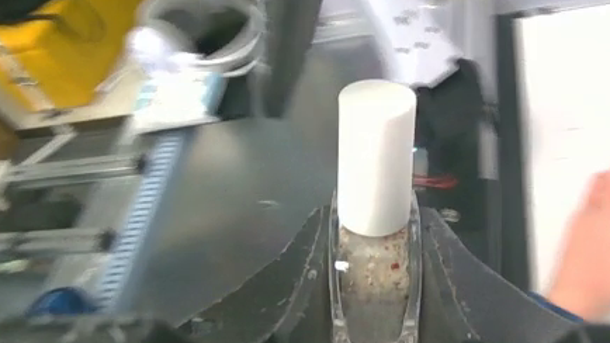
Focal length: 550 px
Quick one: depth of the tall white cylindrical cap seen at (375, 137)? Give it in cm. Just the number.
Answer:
10.5
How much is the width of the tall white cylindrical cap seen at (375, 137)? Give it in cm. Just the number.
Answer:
1.5
